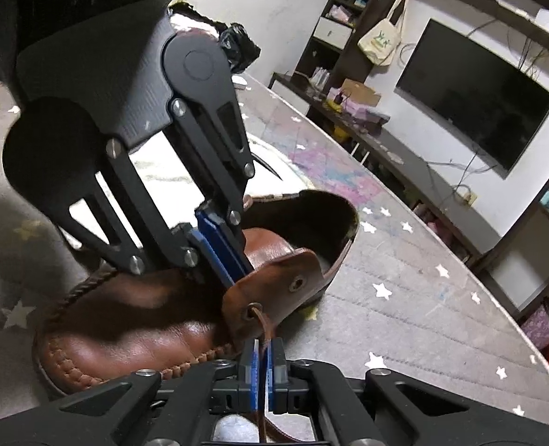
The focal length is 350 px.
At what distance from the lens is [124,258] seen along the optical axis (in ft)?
0.48

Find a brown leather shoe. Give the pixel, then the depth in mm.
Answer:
[152,319], 181 mm

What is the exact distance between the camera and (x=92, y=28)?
0.12 metres

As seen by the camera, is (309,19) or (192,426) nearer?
(192,426)

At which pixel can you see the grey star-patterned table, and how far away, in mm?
(407, 277), 414 mm

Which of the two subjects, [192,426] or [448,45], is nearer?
[192,426]

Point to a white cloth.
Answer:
[172, 183]

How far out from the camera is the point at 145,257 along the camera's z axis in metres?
0.16

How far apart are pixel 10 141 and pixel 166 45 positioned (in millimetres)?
91

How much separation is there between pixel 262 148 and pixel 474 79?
211.1cm

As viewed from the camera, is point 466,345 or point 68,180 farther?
point 466,345

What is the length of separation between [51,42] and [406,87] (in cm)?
262.7

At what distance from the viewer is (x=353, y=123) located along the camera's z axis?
2.28 meters

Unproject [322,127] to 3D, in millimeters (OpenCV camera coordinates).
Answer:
(346, -690, 2448)

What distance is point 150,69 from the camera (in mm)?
154

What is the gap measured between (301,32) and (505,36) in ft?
4.93

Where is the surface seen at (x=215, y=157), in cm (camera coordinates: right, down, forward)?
(-3.1, -3.5, 18.3)

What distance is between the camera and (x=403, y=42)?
2.25 meters

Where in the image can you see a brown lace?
(263, 324)

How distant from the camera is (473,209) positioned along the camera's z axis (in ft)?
6.80

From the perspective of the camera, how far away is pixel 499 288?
1.88 meters
